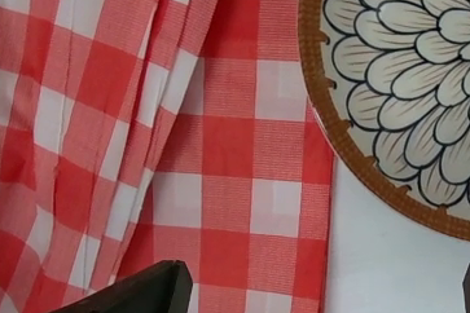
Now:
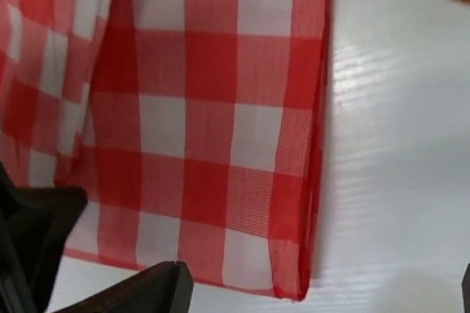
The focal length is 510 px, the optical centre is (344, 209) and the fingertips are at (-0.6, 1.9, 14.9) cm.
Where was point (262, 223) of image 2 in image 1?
out of view
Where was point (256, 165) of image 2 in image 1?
out of view
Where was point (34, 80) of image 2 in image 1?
[61, 275]
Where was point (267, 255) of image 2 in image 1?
out of view
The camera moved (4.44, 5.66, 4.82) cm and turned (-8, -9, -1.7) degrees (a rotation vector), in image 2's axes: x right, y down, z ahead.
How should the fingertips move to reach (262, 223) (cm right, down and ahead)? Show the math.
Match in image 1: out of view, so can't triangulate
Depth by eye ~ 25.4 cm
Right of the camera = (x - centre x) * depth / focal length = (262 - 344) * 25.4 / 510 = -4.1 cm
Down from the camera = (y - centre y) * depth / focal length = (223 - 209) * 25.4 / 510 = 0.7 cm
From the fingertips = (right, down, depth) - fingertips = (-4.1, 0.7, 25.4) - (-0.6, 1.9, 14.9) = (-3.5, -1.2, 10.5) cm
Between the fingers? no
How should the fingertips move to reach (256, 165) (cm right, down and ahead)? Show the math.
Match in image 1: out of view, so can't triangulate
Depth by eye ~ 25.2 cm
Right of the camera = (x - centre x) * depth / focal length = (256 - 344) * 25.2 / 510 = -4.3 cm
Down from the camera = (y - centre y) * depth / focal length = (165 - 209) * 25.2 / 510 = -2.2 cm
From the fingertips = (right, down, depth) - fingertips = (-4.3, -2.2, 25.2) - (-0.6, 1.9, 14.9) = (-3.7, -4.1, 10.3) cm
Between the fingers? no
